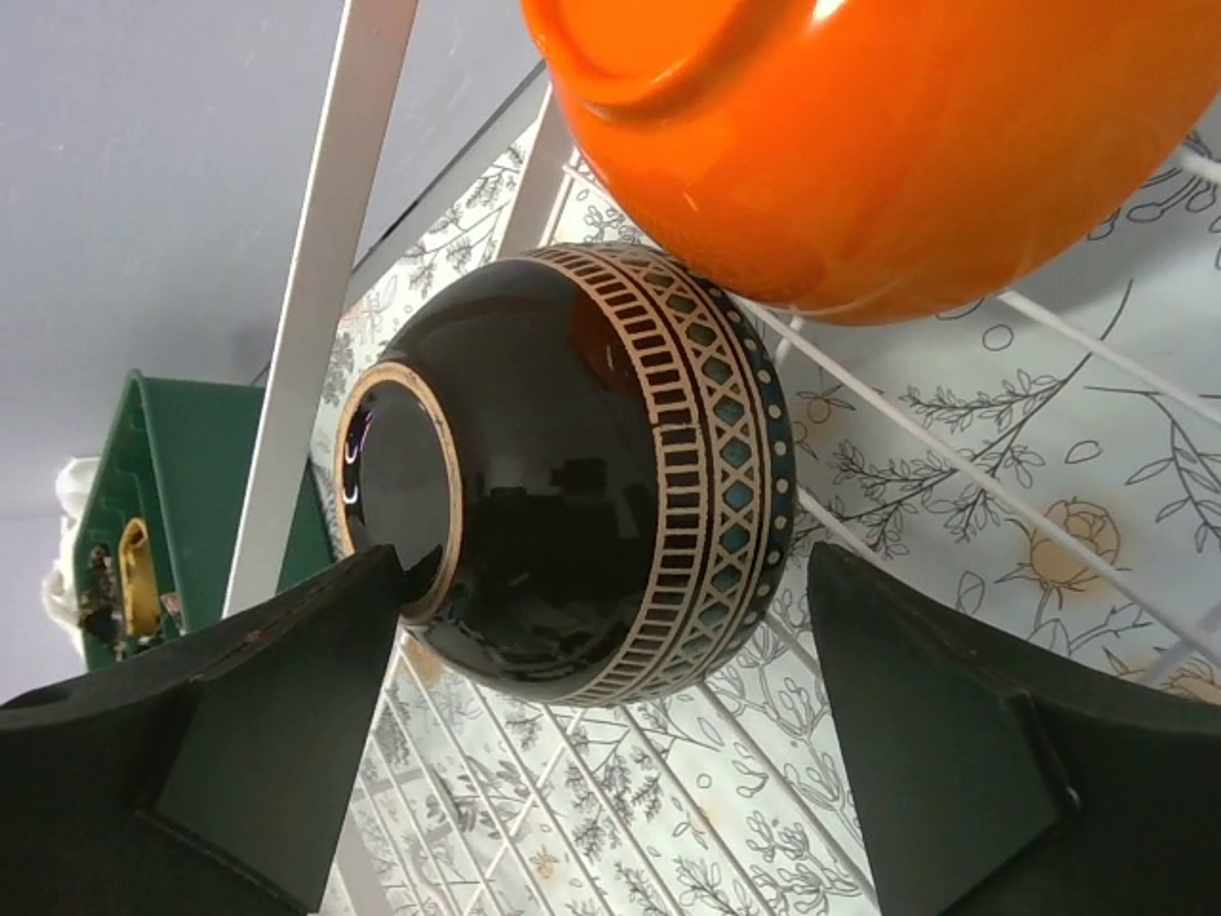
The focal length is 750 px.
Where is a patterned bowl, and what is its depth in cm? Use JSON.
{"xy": [565, 443], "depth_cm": 12.5}
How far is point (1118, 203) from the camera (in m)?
0.102
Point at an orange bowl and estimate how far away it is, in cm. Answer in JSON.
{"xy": [849, 161], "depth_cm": 9.3}
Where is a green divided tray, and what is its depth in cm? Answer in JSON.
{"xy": [180, 447], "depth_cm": 39.1}
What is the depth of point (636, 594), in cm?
13.0
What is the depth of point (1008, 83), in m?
0.084
